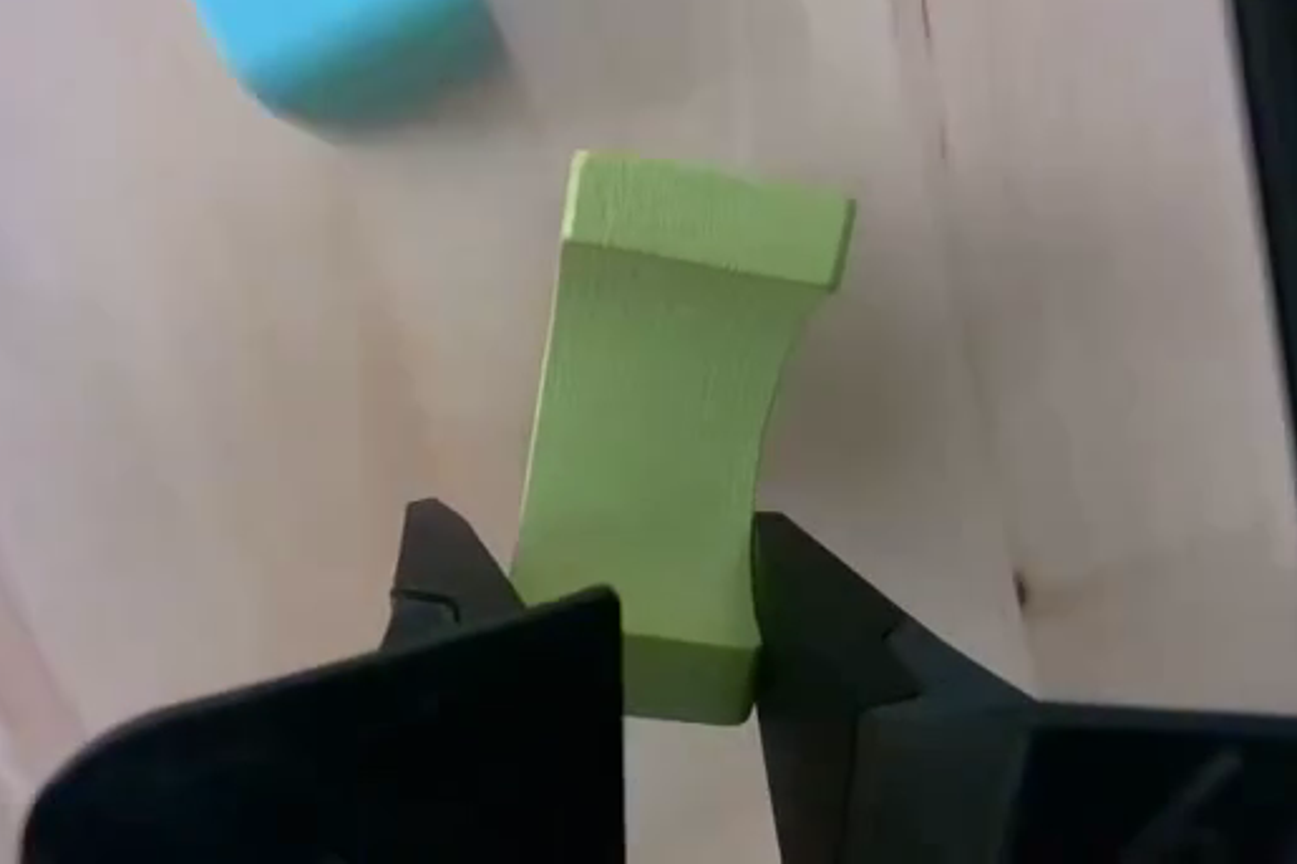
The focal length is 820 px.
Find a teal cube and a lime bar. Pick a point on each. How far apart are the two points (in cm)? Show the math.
Teal cube: pixel (351, 36), depth ≈ 9.6 cm
Lime bar: pixel (666, 437), depth ≈ 9.6 cm
Offset across the image ≈ 6.0 cm
Depth offset = 9.6 - 9.6 = 0.0 cm
Total distance = sqrt(offset across the image^2 + depth offset^2) = sqrt(6.0^2 + 0.0^2) = 6.0 cm
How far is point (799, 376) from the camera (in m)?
0.127
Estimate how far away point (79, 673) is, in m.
0.131
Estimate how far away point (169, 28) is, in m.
0.114
